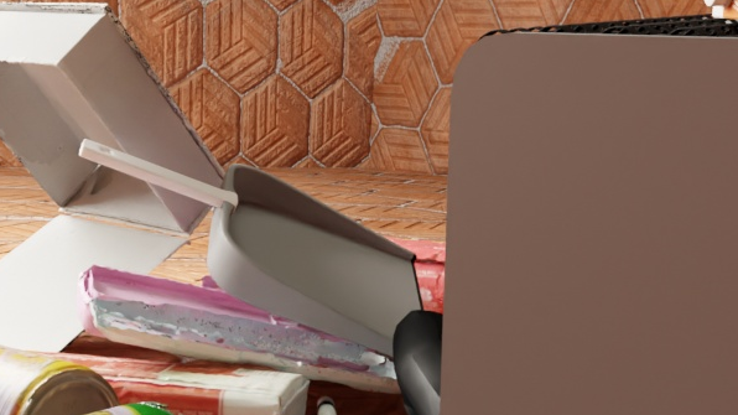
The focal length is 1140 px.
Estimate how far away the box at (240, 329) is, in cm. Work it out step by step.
Endpoints: (83, 304), (392, 364)
Physical size ≈ 20.4 cm
Size in pixels = √((392 − 83)² + (364 − 304)²) = 315 px
Depth = focal length × physical size ÷ size in pixels = 1140 × 20.4 ÷ 315 = 73.8 cm
